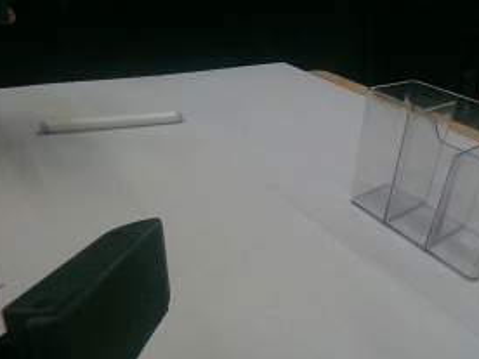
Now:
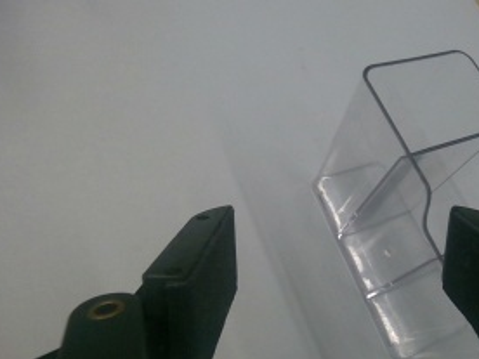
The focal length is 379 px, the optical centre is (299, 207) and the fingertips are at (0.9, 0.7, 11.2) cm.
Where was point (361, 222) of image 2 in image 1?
[394, 212]
